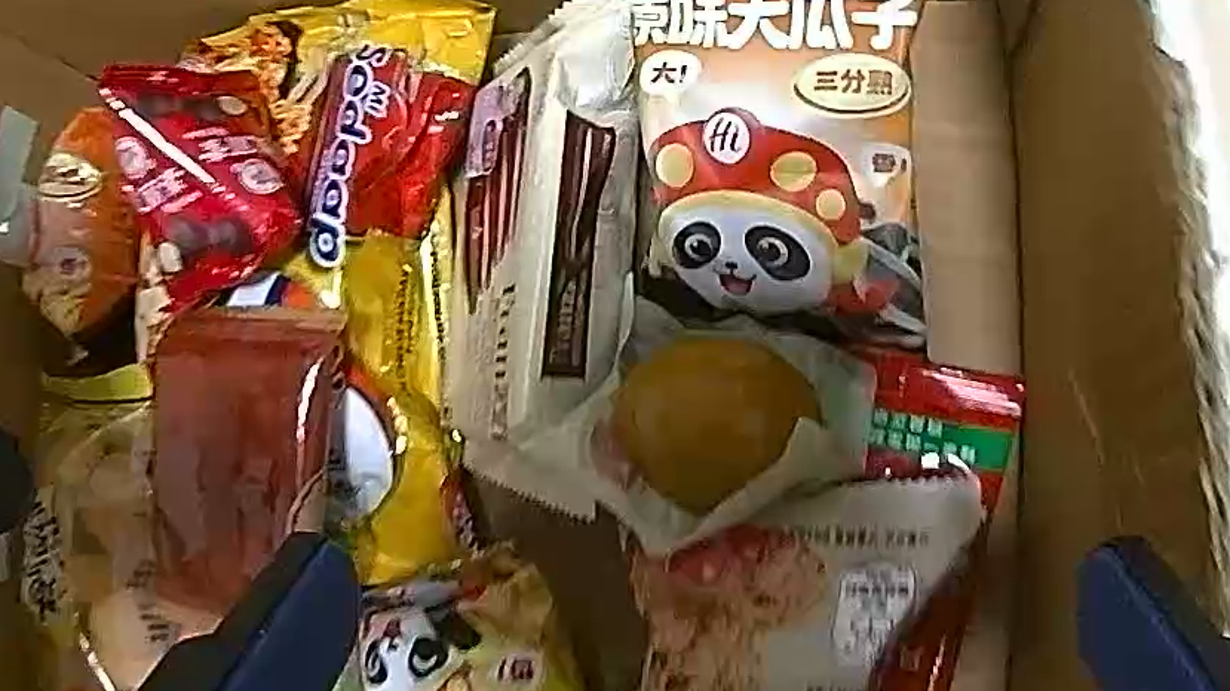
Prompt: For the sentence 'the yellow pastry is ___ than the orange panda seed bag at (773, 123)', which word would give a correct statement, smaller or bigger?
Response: smaller

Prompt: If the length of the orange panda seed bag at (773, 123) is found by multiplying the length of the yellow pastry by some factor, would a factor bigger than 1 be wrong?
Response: no

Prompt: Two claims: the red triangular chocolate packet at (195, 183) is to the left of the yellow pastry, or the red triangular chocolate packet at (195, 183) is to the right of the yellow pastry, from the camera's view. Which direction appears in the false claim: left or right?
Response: right

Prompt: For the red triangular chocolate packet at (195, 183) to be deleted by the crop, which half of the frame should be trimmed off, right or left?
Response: left

